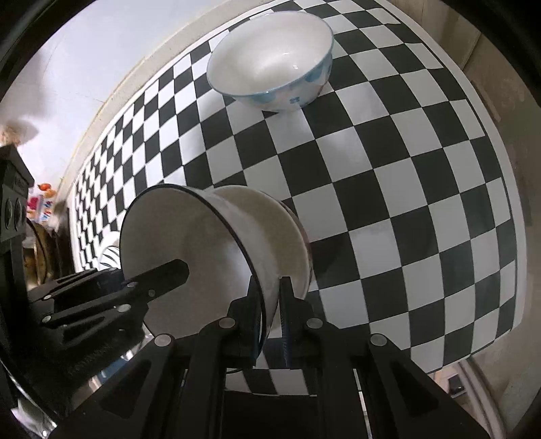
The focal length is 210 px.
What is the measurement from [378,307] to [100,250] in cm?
46.4

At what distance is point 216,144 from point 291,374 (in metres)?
0.26

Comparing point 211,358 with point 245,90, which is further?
point 245,90

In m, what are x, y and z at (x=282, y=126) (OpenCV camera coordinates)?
(0.013, -0.096, 0.179)

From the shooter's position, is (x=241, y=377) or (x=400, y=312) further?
(x=241, y=377)

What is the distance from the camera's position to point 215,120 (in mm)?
207

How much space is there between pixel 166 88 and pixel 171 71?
39 mm

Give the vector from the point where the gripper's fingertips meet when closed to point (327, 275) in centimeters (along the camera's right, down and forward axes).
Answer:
(4.8, 0.2, 3.9)

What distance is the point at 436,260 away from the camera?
13.1cm

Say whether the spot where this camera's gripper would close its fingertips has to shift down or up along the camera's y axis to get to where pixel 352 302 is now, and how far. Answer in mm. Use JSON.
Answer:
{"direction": "down", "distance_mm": 26}

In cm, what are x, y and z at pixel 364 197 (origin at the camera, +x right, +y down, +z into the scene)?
(7.7, -2.6, 15.6)

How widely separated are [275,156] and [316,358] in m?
0.16

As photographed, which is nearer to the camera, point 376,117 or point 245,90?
point 376,117

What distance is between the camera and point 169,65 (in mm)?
246

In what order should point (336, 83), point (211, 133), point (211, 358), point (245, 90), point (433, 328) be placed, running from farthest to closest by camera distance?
point (211, 133) → point (245, 90) → point (336, 83) → point (433, 328) → point (211, 358)

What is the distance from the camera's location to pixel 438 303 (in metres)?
0.13

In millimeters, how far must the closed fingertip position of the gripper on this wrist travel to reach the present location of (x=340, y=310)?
77

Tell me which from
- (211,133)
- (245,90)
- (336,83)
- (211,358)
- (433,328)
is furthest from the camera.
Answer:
(211,133)

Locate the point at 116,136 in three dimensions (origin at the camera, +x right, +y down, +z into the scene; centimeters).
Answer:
(-30.1, -18.3, 30.1)

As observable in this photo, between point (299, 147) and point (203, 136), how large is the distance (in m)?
0.11

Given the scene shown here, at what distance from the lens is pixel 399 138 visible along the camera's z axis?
140mm

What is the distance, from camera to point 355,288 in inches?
6.27

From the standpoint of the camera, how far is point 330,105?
0.16 metres

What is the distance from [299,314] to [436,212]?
0.463 feet

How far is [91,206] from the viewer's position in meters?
0.34

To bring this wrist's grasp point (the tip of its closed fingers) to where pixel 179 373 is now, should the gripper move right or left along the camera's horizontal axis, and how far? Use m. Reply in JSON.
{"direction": "left", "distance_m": 0.035}

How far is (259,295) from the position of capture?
3.79 inches
